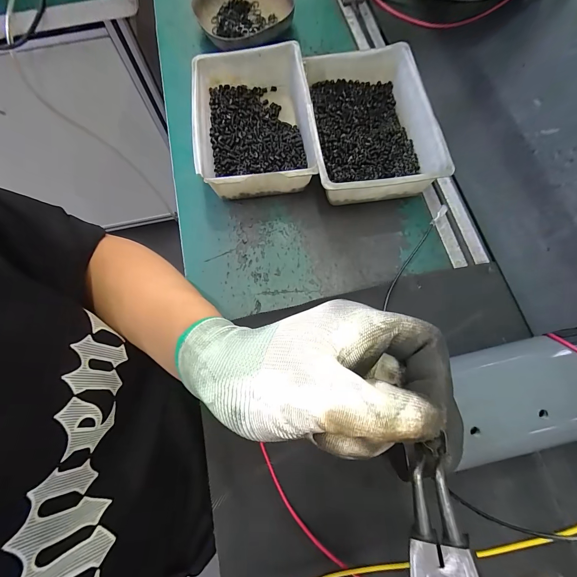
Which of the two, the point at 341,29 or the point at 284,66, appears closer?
the point at 284,66

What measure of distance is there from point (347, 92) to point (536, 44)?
0.994 ft

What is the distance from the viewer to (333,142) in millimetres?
357

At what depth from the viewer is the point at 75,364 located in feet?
0.666

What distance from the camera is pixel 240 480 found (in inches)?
10.85

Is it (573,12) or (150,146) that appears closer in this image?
(573,12)

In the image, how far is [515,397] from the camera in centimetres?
21.8

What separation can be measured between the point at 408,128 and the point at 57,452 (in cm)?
46.1

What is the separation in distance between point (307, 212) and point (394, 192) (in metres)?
0.101

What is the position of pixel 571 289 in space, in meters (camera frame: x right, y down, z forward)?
(0.305, 0.001, 0.320)

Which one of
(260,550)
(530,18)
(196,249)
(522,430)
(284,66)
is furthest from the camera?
(530,18)

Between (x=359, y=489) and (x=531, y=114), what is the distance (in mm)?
495

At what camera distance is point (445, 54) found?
17.41 inches

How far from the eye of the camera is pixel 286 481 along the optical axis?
10.69 inches

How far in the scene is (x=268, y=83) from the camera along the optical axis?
0.413 metres

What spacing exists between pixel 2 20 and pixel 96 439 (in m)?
0.705

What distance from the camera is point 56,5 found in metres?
0.472

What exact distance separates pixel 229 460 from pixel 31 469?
15.9 centimetres

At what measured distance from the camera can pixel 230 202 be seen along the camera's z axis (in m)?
0.370

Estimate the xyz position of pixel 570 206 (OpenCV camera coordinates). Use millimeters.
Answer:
(330, -97, 349)

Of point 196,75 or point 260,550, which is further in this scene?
point 196,75

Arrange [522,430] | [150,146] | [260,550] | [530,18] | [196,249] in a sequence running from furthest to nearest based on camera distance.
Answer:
1. [150,146]
2. [530,18]
3. [196,249]
4. [260,550]
5. [522,430]

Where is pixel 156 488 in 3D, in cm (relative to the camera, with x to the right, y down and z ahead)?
(-11.7, 17.7, 25.8)
